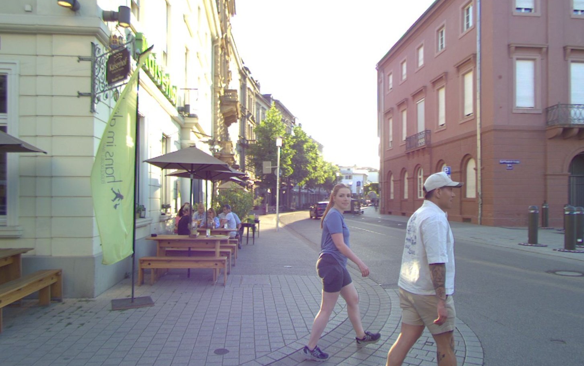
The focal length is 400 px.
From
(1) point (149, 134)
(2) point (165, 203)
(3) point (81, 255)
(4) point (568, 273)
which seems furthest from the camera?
(2) point (165, 203)

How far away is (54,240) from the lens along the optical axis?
599cm

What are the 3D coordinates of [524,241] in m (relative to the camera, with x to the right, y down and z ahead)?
(7.57, 1.86, 13.16)

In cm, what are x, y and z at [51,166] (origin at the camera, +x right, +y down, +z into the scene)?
(-366, -24, 602)

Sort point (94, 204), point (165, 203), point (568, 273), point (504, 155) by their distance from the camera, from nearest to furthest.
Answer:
1. point (94, 204)
2. point (568, 273)
3. point (165, 203)
4. point (504, 155)

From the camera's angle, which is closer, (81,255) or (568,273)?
(81,255)

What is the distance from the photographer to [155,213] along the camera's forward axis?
9.98 meters

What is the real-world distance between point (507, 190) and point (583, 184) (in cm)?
511

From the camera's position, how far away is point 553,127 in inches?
843

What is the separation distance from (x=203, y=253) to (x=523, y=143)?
19.7m

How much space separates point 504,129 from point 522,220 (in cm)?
470

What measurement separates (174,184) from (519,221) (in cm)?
1807

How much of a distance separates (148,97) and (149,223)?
2842 millimetres

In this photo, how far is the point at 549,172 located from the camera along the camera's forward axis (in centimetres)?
2152

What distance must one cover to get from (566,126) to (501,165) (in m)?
4.01

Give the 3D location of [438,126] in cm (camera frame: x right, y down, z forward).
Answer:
(1002, -373, 2775)

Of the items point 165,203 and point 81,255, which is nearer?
point 81,255

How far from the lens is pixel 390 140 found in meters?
37.7

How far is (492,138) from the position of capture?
71.1 ft

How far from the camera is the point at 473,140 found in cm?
2347

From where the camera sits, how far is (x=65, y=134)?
606 centimetres

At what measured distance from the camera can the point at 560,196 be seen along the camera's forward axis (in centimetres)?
2147
